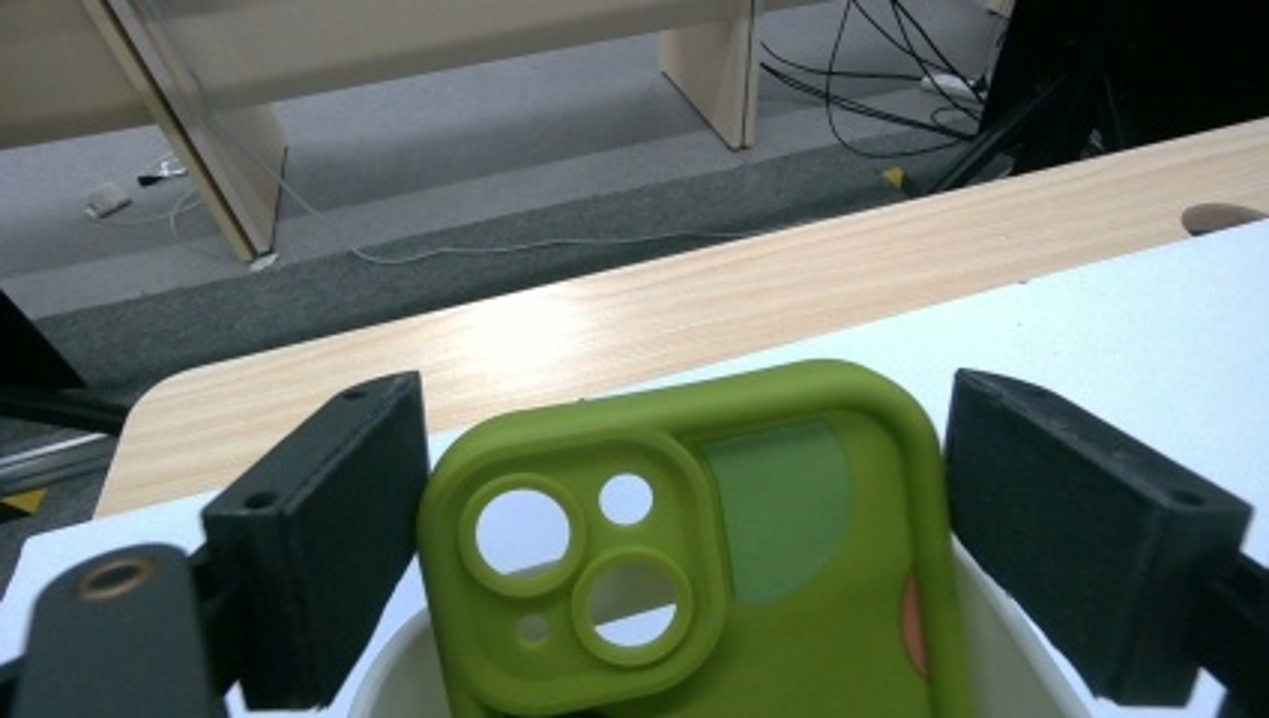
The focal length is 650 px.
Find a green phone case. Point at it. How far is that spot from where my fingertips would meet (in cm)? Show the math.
Where the fingertips would meet: pixel (689, 403), depth ≈ 11.4 cm
Green phone case: pixel (776, 537), depth ≈ 9.4 cm
Forward = object depth − fingertip depth = 9.4 − 11.4 = -2.0 cm
Right of the fingertips ≈ 1.1 cm
Down from the fingertips ≈ 1.8 cm
Total distance = √(forward² + right² + down²) = √((-2.0)² + 1.1² + 1.8²) = 2.9 cm
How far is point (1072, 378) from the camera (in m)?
0.254
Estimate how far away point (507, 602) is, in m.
0.083
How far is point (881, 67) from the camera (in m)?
1.908
